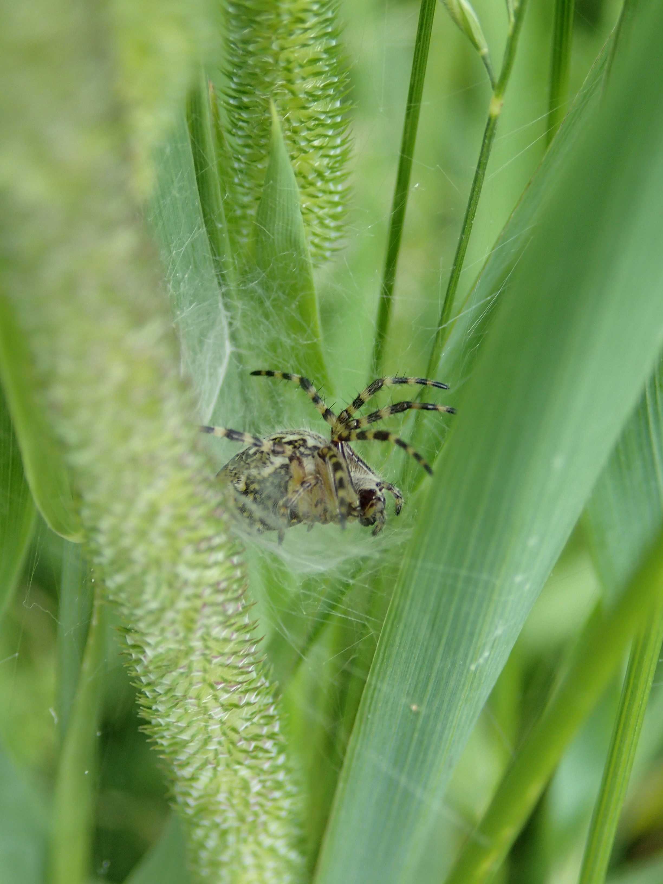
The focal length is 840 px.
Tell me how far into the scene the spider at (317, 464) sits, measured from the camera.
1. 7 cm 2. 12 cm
1
